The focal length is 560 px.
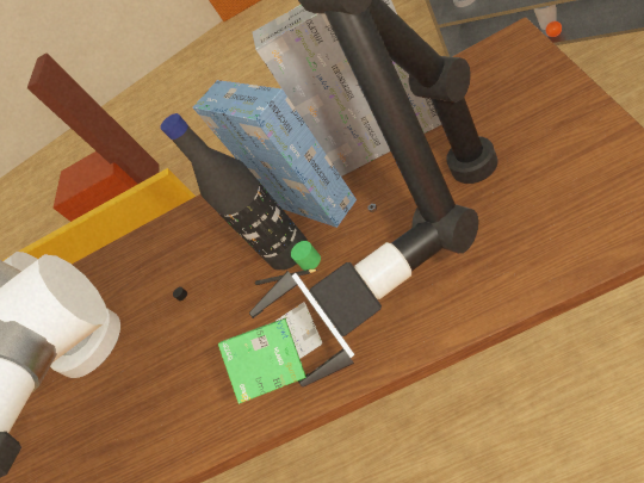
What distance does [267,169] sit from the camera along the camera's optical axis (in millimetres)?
880

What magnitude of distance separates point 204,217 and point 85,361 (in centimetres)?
32.6

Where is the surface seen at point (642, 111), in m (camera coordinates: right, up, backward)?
(1.057, 0.430, -1.745)

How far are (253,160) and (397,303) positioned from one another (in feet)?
1.056

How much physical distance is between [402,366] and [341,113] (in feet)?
1.361

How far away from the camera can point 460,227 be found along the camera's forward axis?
64.4 centimetres

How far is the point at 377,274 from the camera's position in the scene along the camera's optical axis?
64.3cm

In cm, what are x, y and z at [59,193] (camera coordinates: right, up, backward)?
(-122.0, 22.3, -270.2)

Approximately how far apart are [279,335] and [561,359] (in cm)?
105.2

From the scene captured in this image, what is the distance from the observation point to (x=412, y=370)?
0.701 m

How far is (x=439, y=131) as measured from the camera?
933 millimetres

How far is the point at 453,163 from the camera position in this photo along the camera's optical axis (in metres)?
0.825

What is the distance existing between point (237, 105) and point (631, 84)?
1621mm

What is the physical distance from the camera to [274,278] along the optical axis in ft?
2.963

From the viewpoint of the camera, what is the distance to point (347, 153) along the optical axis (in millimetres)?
949

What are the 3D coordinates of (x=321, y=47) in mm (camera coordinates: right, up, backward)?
(-1, 283, -805)

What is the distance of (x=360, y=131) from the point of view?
3.026 feet

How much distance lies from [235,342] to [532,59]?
0.694 metres
